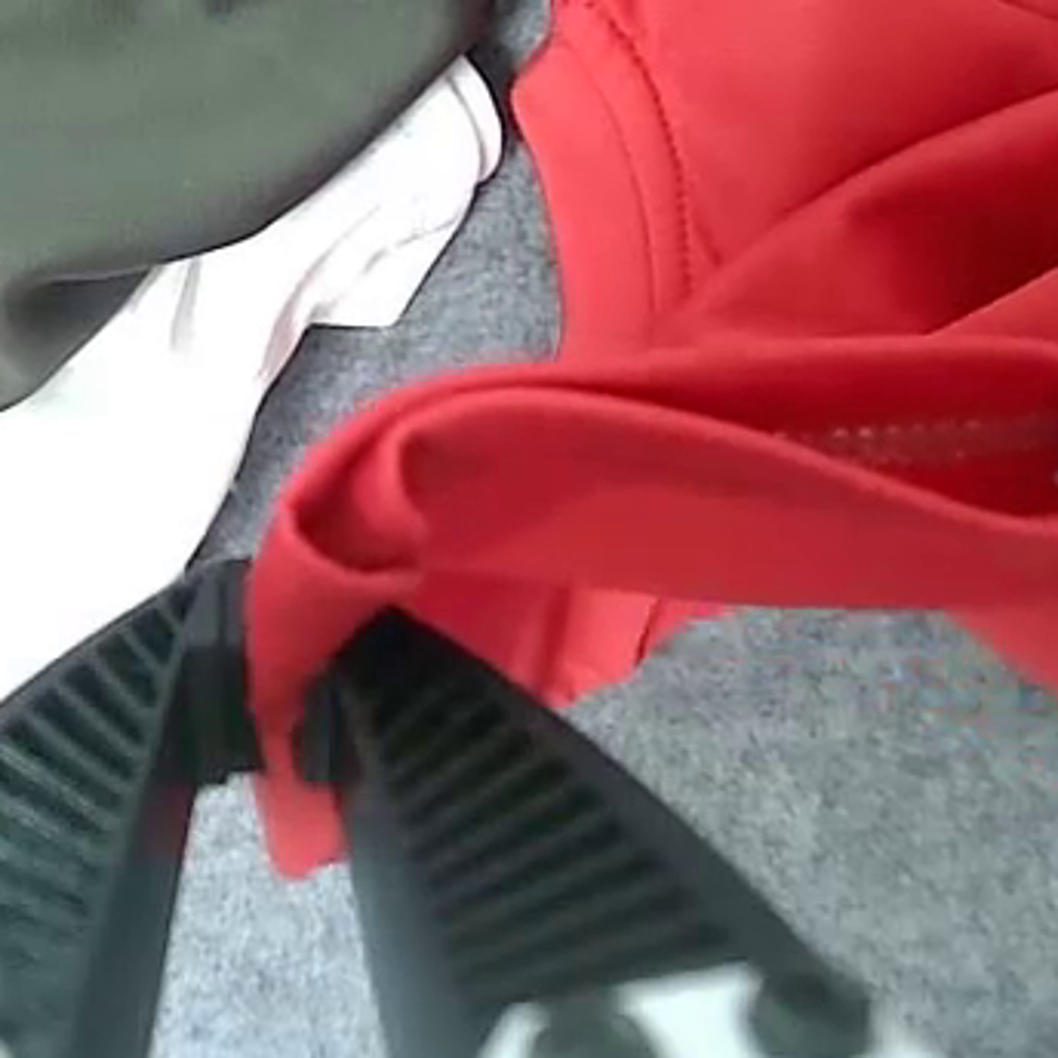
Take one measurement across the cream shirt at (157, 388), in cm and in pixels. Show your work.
Actual span ≈ 3.4 cm
Edges: (105, 326), (231, 476)
Span in pixels = √((231 - 105)² + (476 - 326)²) = 196 px
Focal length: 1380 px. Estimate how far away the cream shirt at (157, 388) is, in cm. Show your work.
Depth = focal length × actual span / span in pixels = 1380 × 3.4 / 196 = 23.9 cm
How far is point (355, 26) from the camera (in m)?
0.230
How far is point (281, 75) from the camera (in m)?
0.228
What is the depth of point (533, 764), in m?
0.102
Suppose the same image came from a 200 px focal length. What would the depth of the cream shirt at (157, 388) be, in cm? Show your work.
Depth = focal length × actual span / span in pixels = 200 × 3.4 / 196 = 3.5 cm
